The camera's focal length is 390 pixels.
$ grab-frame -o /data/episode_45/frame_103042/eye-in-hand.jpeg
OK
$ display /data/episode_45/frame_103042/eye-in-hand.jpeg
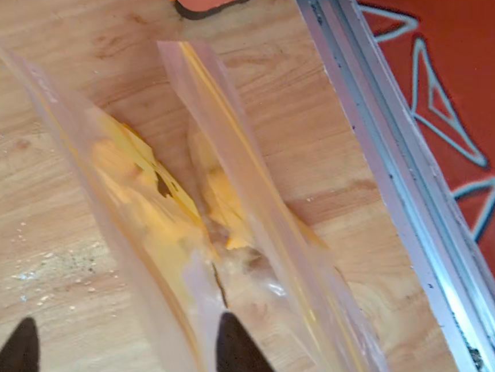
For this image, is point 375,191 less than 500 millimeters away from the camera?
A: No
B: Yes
B: Yes
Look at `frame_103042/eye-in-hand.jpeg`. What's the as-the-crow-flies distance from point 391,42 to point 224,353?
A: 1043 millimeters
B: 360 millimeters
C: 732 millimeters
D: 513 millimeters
B: 360 millimeters
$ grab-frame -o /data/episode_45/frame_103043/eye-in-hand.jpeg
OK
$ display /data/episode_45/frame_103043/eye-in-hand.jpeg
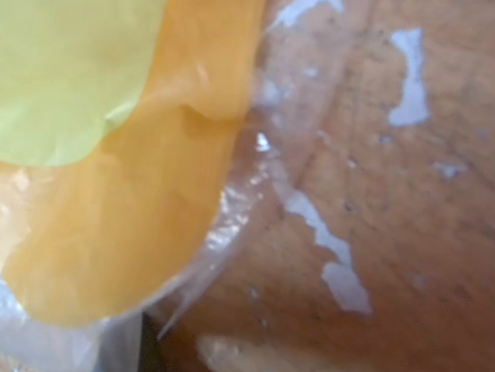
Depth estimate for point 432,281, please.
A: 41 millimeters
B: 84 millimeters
B: 84 millimeters
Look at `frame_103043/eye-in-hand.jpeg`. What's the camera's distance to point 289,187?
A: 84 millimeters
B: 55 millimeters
A: 84 millimeters
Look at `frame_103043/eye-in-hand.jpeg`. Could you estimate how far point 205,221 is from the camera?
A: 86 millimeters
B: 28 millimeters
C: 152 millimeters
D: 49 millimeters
A: 86 millimeters
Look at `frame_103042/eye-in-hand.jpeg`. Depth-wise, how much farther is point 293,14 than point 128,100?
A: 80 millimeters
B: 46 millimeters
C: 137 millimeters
B: 46 millimeters
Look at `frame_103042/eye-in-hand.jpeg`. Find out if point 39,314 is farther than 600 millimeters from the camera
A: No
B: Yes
A: No
